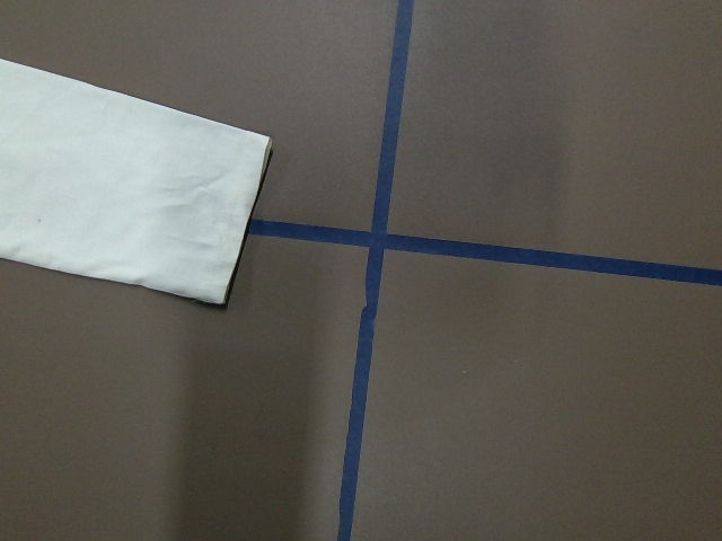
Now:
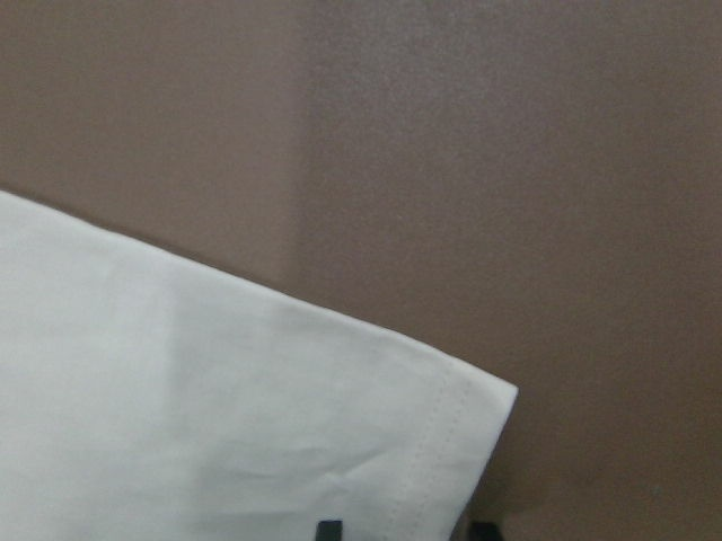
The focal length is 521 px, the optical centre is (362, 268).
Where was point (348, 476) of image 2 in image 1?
[207, 186]
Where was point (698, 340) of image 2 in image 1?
[353, 119]
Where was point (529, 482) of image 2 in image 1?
[286, 186]
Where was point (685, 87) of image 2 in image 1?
[338, 13]
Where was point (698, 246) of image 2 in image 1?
[349, 79]
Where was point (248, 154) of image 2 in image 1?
[160, 53]
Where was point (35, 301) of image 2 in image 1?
[74, 120]
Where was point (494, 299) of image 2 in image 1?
[266, 107]
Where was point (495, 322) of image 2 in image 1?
[267, 117]
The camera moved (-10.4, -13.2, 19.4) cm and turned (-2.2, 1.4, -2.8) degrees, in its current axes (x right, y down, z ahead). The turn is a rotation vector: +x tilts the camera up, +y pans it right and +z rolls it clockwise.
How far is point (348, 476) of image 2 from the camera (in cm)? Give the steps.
In image 1: (207, 186)
Lens distortion: small
Corrected for the turn = (207, 186) rotated by (2.2, -1.4, 2.8) degrees = (197, 157)
Parallax in y = 157 − 476 = -319 px
Pixels from centre = 157 − 268 = -111 px
Depth = (focal length × move down − pixels from centre × move ahead) / parallax = (521 × (-13.2) − (-111) × 19.4) / (-319) = (-6877.2 − (-2153.4)) / (-319) = -4723.8 / (-319) = 14.8 cm
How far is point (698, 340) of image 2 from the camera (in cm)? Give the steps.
In image 1: (353, 119)
Lens distortion: small
Corrected for the turn = (353, 119) rotated by (2.2, -1.4, 2.8) degrees = (348, 96)
Parallax in x = 348 − 698 = -350 px
Pixels from centre = 348 − 362 = -14 px
Depth = (focal length × move right − pixels from centre × move ahead) / parallax = (521 × (-10.4) − (-14) × 19.4) / (-350) = (-5418.4 − (-271.6)) / (-350) = -5146.8 / (-350) = 14.7 cm
